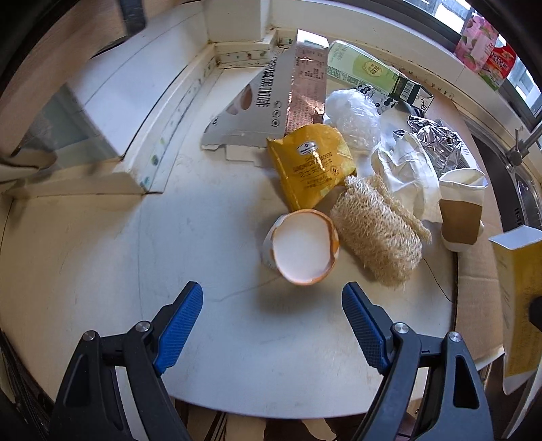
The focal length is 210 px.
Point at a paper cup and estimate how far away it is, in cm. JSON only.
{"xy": [301, 248], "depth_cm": 14.1}
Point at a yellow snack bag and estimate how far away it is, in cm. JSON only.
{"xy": [312, 166], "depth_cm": 14.3}
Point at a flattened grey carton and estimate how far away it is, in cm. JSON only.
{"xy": [268, 102], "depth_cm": 16.7}
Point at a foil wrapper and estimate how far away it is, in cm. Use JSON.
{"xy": [437, 139], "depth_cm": 15.7}
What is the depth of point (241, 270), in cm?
16.0
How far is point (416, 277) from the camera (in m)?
0.157
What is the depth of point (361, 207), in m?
0.131
